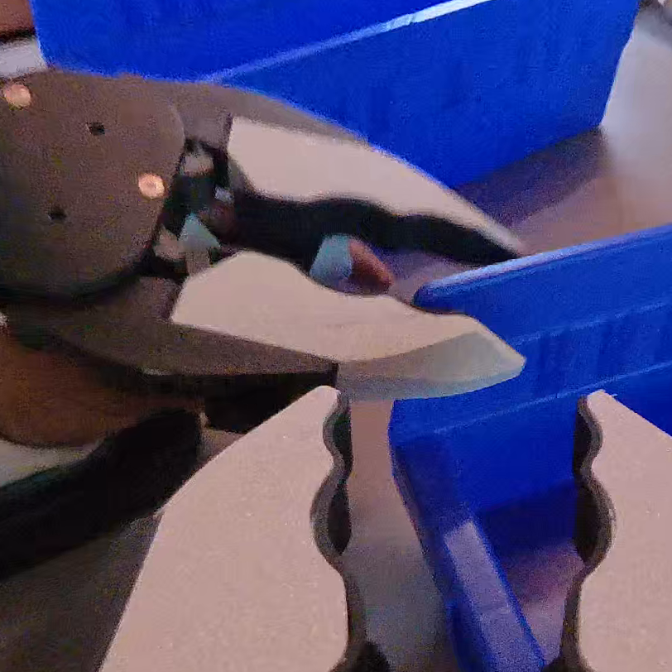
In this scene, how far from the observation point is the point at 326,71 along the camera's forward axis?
0.316 meters

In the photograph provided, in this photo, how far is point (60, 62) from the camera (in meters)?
0.460

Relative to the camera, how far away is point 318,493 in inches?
3.83

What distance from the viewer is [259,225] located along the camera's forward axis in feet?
0.667

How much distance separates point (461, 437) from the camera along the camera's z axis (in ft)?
0.708

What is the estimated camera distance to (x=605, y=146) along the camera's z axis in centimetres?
42.7

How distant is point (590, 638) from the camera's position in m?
0.066

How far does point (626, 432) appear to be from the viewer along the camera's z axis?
103 mm

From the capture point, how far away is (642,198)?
0.383m
